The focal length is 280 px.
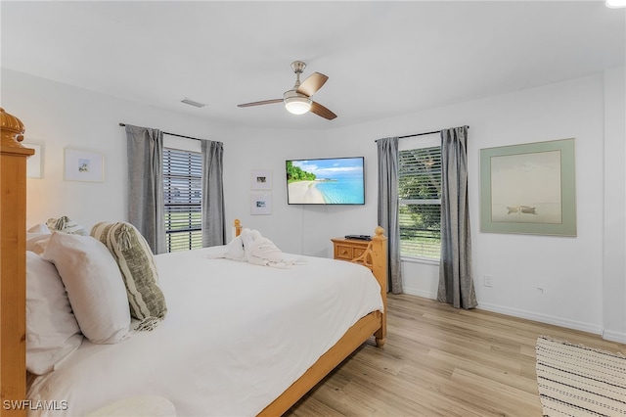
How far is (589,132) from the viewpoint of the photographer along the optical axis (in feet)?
9.25

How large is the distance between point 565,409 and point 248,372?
1993 mm

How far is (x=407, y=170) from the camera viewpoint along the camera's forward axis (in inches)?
159

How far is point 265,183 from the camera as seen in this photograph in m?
4.68

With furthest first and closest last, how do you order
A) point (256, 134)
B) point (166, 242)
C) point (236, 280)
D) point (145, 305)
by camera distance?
point (256, 134)
point (166, 242)
point (236, 280)
point (145, 305)

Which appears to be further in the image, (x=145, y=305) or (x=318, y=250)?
(x=318, y=250)

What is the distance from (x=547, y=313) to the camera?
302 centimetres

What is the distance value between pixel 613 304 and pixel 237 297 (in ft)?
11.5

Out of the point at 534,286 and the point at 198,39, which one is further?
the point at 534,286

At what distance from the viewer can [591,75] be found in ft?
9.17

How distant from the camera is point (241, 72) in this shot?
2.69 metres

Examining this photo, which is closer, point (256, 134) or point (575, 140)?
point (575, 140)

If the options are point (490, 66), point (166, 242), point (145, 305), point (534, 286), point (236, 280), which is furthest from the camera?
point (166, 242)

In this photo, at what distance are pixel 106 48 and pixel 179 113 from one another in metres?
1.60

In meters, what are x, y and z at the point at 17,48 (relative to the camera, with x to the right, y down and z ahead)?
(-2.39, -1.29, 2.23)

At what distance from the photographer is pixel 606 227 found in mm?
2688

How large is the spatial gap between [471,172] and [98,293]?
3.81 metres

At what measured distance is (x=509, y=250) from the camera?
327 cm

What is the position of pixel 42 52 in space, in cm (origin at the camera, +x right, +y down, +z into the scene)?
(-225, -130, 229)

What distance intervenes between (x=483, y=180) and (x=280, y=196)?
9.88 feet

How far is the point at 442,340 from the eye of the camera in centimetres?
261

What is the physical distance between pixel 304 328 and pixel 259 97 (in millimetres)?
2710

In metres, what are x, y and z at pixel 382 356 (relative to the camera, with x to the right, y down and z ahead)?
(0.59, 1.26, 2.33)
